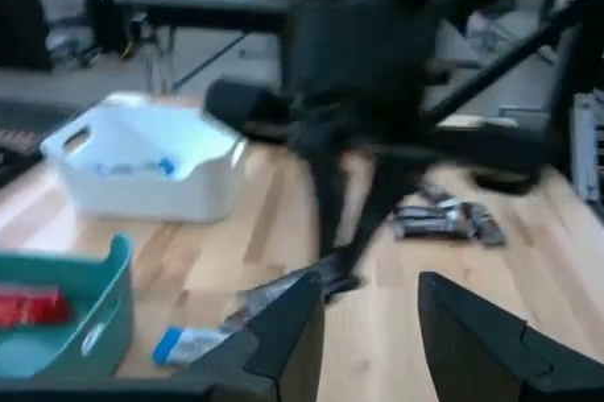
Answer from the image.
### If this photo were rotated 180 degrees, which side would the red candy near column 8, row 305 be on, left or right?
right

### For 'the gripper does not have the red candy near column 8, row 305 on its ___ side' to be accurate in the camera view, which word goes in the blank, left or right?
right

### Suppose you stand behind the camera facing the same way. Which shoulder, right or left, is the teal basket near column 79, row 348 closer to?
left

